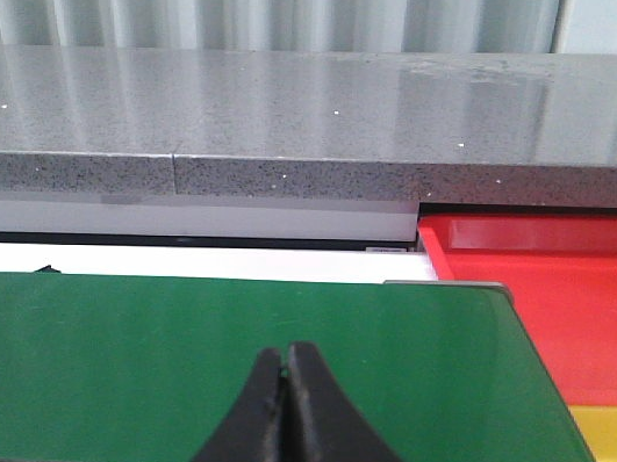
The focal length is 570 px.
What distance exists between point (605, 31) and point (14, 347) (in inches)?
39.68

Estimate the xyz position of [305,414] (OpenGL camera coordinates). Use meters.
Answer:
(-0.001, -0.027, -0.085)

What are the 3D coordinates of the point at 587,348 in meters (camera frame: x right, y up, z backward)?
(0.198, -0.084, -0.420)

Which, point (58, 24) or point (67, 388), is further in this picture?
point (58, 24)

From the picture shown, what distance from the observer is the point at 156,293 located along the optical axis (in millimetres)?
344

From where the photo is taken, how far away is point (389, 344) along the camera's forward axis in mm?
307

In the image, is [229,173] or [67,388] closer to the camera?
[67,388]

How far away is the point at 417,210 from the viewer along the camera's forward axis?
530 millimetres

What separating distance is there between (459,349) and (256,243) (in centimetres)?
28.5

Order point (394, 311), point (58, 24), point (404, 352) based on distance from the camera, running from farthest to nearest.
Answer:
point (58, 24), point (394, 311), point (404, 352)

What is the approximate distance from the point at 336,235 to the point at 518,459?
32.6cm

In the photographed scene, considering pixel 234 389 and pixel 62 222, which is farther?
pixel 62 222

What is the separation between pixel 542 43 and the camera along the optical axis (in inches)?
39.05

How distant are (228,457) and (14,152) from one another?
0.505 metres

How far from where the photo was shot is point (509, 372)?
291 mm

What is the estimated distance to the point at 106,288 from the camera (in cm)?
34.7

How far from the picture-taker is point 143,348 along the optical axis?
297mm

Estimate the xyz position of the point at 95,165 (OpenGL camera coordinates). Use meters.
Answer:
(-0.189, 0.058, -0.502)

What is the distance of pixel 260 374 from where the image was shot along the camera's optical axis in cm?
9.8

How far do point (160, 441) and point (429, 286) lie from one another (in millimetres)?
190

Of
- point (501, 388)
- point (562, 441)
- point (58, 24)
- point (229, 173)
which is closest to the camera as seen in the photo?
point (562, 441)

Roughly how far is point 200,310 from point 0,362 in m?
0.105

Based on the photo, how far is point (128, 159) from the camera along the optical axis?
1.638ft
